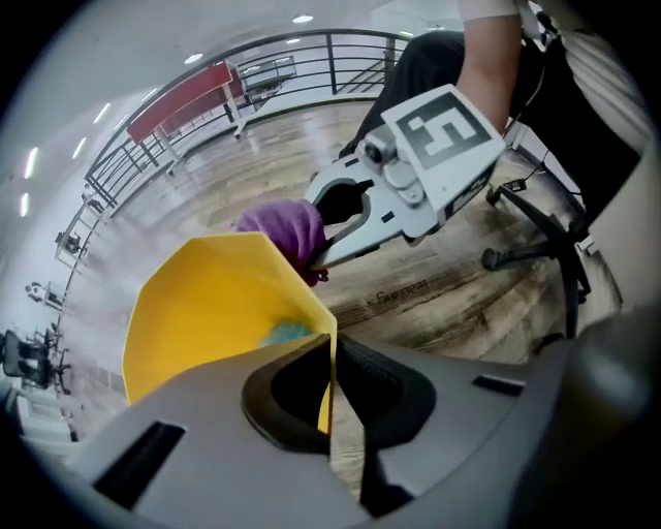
[request] How much distance separates the camera from the spot at (428, 347) in millimeters? Roughly is fine. Just the number.
[reply] 300
[request] Could you work out the distance between the spot at (398, 278) and the spot at (433, 172) in millimeters? Roughly is fine. Just the number.
[reply] 343
[request] Which one is more in the foreground, the spot at (455, 218) or the spot at (398, 278)?
[reply] spot at (398, 278)
[request] How far back from the spot at (285, 245) is the spot at (262, 195) along the optical axis in millimeters? Roughly is fine. Just the number.
[reply] 494
[request] Could you check which is nearer to the camera, the spot at (433, 172) or the spot at (403, 313)?
[reply] spot at (433, 172)
[request] In the actual world, the spot at (285, 245) is how far from the spot at (455, 218) in millimeters? Roughly is fine. Just the number.
[reply] 602
